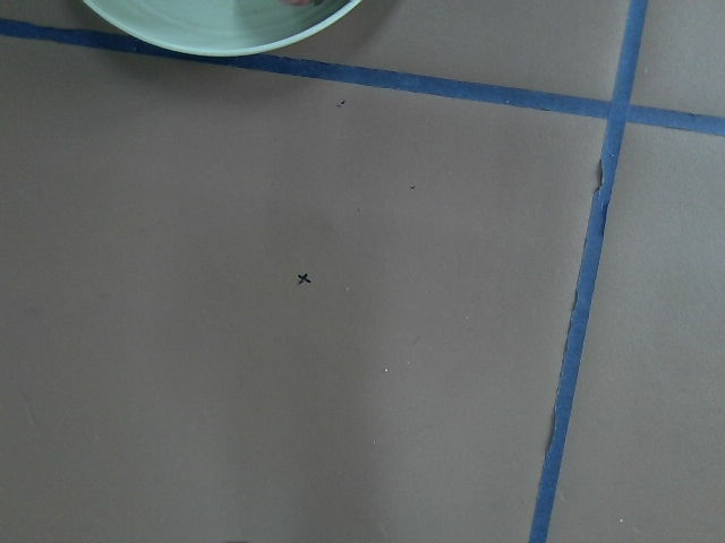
Relative to the camera, the spot at (409, 411) sits at a depth of thirty-two centimetres.
The depth at the spot at (281, 279) is thirty-two centimetres.
The straight-line distance between the spot at (699, 436) and the spot at (281, 279) is twenty-seven centimetres.
From where the picture was taken, the spot at (451, 525) is about thirty-three centimetres away.
From where the picture was taken, the spot at (122, 376) is about thirty-three centimetres away.
